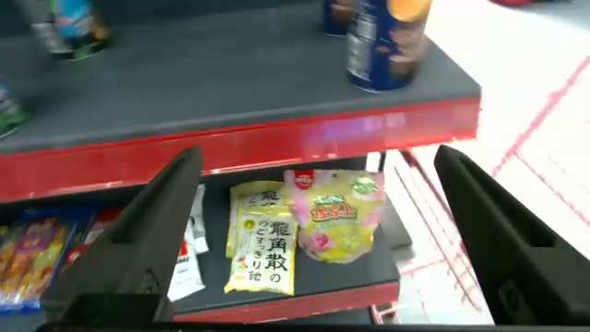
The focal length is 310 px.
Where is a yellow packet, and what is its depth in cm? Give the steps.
Pixel: (263, 262)
Edges: (259, 290), (262, 215)
Size in the image = √((262 − 259)² + (290 − 215)²) = 75 px
Actual size ≈ 15.3 cm
Depth = focal length × actual size / size in the image = 310 × 15.3 / 75 = 63.2 cm
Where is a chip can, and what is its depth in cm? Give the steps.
Pixel: (388, 41)
Edges: (348, 46), (425, 46)
Size in the image = 425 − 348 = 77 px
Actual size ≈ 6.4 cm
Depth = focal length × actual size / size in the image = 310 × 6.4 / 77 = 25.8 cm
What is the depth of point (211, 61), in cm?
35.4
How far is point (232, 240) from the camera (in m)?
0.628
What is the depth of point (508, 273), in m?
0.081
